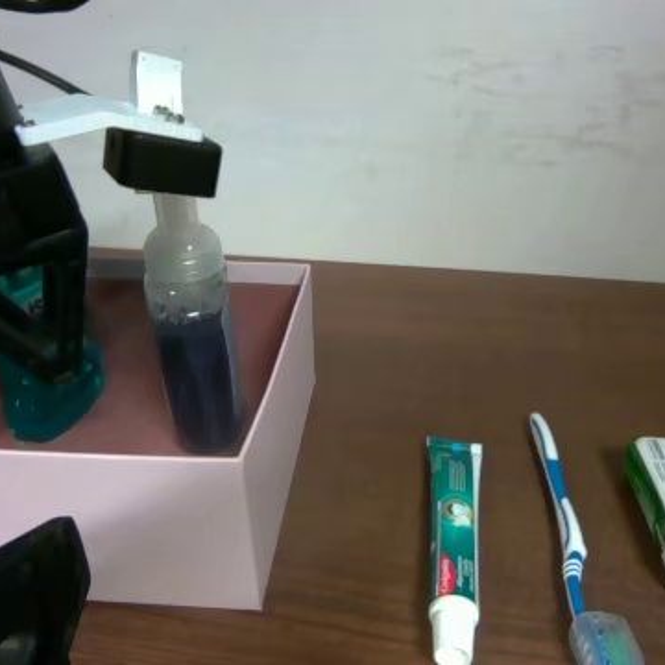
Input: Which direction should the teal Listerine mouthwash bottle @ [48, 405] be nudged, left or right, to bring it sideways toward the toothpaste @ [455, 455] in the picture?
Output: right
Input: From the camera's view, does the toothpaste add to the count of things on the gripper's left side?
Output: no
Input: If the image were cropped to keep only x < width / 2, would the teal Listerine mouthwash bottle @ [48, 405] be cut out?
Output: no
